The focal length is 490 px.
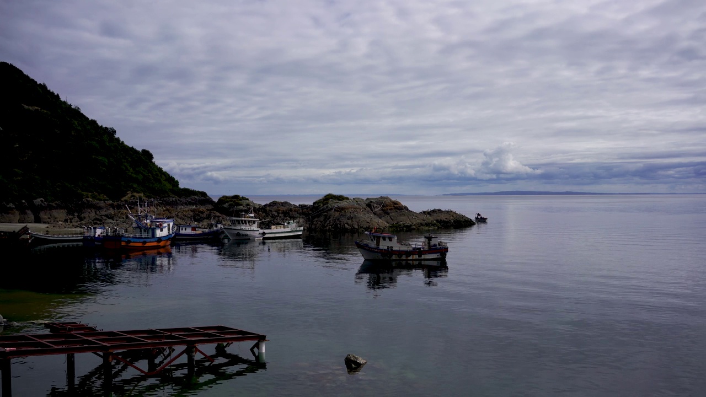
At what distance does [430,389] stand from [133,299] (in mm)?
30133

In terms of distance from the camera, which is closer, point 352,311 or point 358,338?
point 358,338

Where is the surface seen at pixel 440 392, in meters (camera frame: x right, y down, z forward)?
(4.33, 9.56, 23.97)

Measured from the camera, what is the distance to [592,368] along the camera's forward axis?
88.2ft

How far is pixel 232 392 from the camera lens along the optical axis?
78.6 ft

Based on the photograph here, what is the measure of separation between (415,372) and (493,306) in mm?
16790

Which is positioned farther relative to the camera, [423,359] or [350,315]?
[350,315]

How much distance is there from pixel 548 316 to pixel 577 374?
1190 centimetres

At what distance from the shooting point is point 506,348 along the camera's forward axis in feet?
98.3

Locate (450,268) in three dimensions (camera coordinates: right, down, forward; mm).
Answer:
(12600, 9051, 62719)

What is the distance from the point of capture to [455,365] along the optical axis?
89.8 ft

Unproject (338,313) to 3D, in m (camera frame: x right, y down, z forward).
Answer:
(-1.16, 9.13, 38.69)

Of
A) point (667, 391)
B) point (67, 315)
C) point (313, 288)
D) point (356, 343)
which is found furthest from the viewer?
point (313, 288)

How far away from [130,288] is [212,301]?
11.9m

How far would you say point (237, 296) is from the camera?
44.9m

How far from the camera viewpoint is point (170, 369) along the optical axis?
2656 centimetres

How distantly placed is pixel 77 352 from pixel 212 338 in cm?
632

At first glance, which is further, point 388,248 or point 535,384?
point 388,248

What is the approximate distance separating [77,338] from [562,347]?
2780 centimetres

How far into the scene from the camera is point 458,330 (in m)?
33.9

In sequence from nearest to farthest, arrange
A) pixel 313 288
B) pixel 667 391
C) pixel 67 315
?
pixel 667 391, pixel 67 315, pixel 313 288

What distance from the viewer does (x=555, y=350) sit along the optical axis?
2964cm

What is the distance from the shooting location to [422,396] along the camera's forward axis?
77.0 ft
